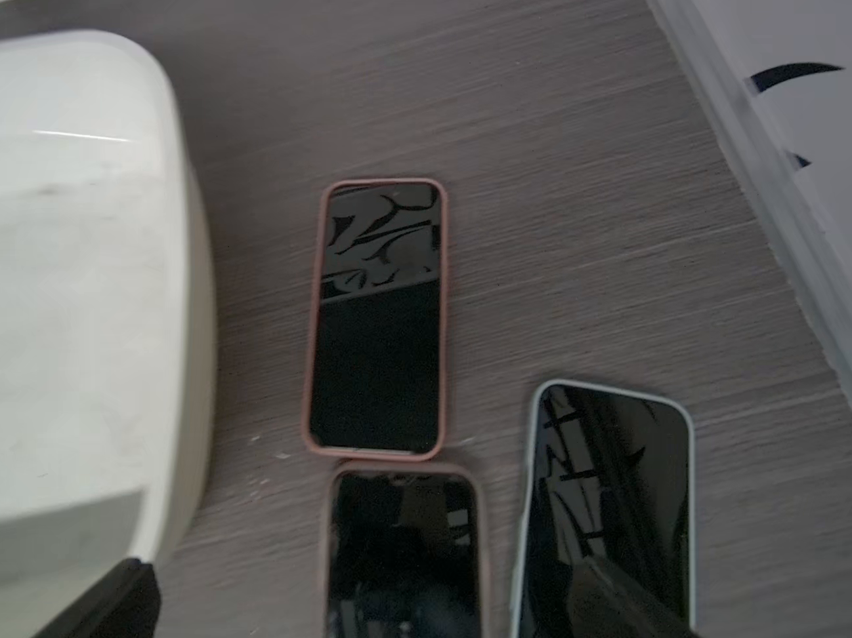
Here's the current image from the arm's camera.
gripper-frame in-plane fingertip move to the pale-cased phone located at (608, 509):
right by 10.8 cm, then down by 8.0 cm
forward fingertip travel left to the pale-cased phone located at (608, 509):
9.0 cm
